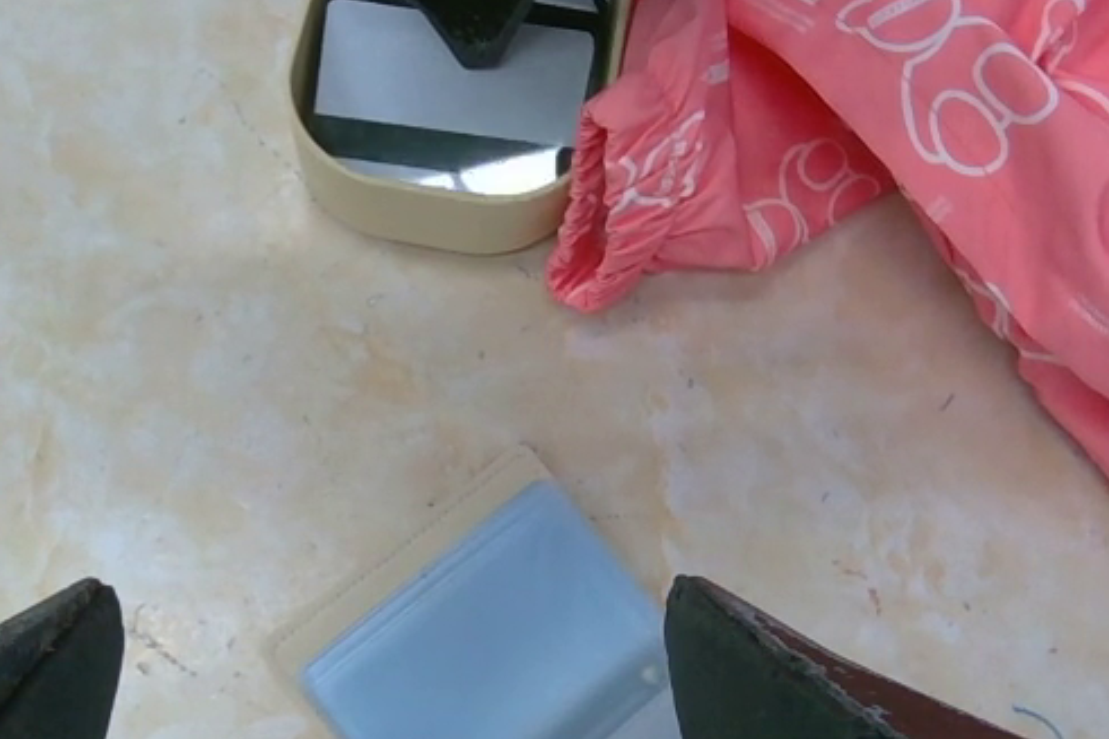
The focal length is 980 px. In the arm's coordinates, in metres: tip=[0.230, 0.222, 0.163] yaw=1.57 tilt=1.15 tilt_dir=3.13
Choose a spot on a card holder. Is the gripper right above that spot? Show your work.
Card holder: at (475, 665)
Spot straight below the gripper: (381, 677)
Offset right in the image: about 0.027 m
Offset up in the image: about 0.003 m
Image right, in the arm's axes = (cos(yaw), sin(yaw)) = (cos(1.57), sin(1.57)) = (0.001, 1.000)
Image up, in the arm's axes = (-sin(yaw), cos(yaw)) = (-1.000, 0.001)
Move = offset right * image right + offset up * image up = 0.027 * (0.001, 1.000) + 0.003 * (-1.000, 0.001) = (-0.003, 0.027) m
Target = tip + move = (0.230, 0.222) + (-0.003, 0.027) = (0.227, 0.249) m
Distance to move = sqrt((-0.003)^2 + 0.027^2) = 0.027 m
Lined up (within 0.02 m)? 0.027 >= 0.02, so no
